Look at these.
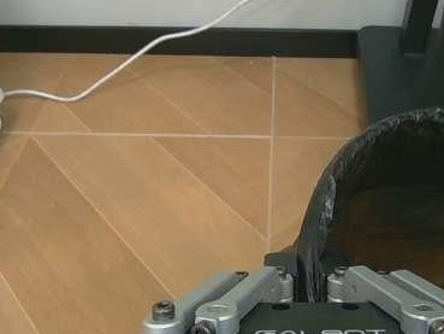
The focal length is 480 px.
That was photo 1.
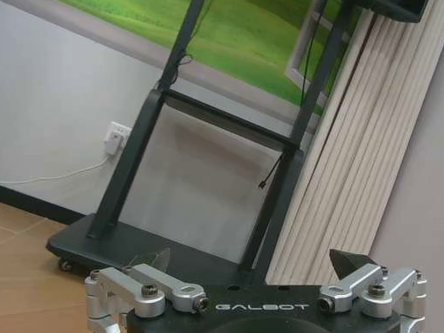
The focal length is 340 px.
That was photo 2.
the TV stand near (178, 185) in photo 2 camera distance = 1.37 m
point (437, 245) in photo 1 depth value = 0.30 m
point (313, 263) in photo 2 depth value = 1.29 m
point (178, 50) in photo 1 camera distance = 0.95 m
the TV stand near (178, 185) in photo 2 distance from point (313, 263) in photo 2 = 0.61 m
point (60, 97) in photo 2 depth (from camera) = 1.30 m
